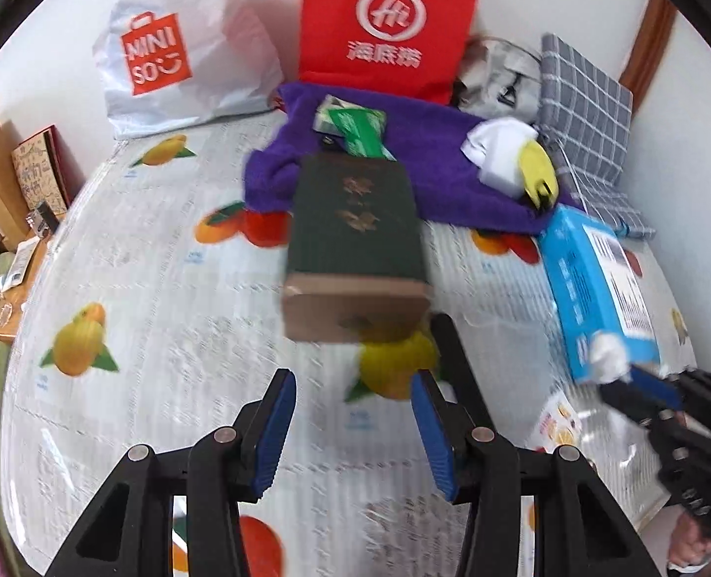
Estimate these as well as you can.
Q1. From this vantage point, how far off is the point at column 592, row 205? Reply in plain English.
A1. The camera sees the point at column 592, row 205 at a depth of 315 mm.

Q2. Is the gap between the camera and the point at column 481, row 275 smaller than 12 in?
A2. yes

